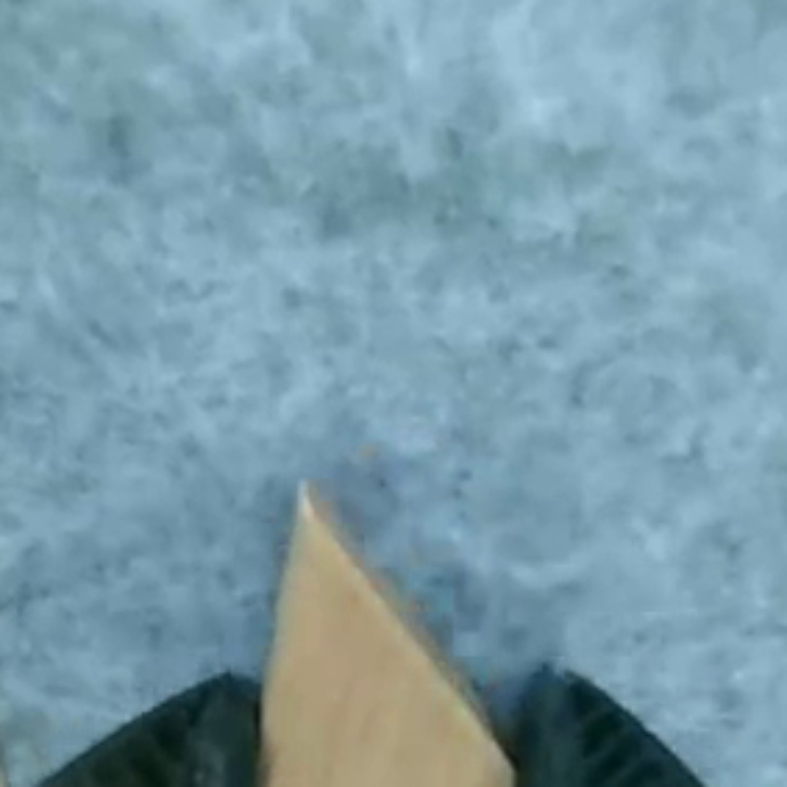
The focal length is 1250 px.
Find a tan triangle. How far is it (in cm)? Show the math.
Location: (385, 757)
Endpoints: (263, 716), (502, 753)
Apparent size = √((502 − 263)² + (753 − 716)²) = 242 px
Physical size ≈ 2.1 cm
Depth = focal length × physical size / apparent size = 1250 × 2.1 / 242 = 10.8 cm
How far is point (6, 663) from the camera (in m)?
0.118
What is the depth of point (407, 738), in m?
0.109
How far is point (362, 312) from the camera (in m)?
0.104
